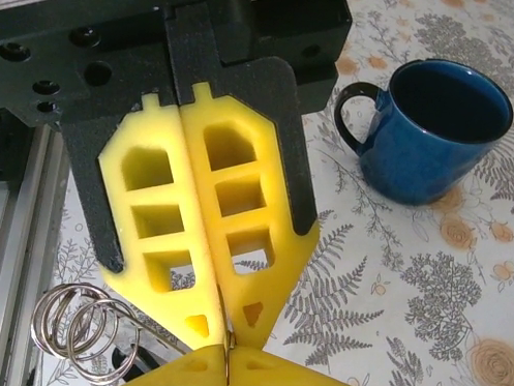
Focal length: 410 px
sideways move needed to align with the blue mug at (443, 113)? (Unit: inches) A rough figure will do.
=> 7 in to the right
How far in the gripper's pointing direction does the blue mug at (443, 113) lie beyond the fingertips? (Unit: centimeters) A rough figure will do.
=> 27 cm
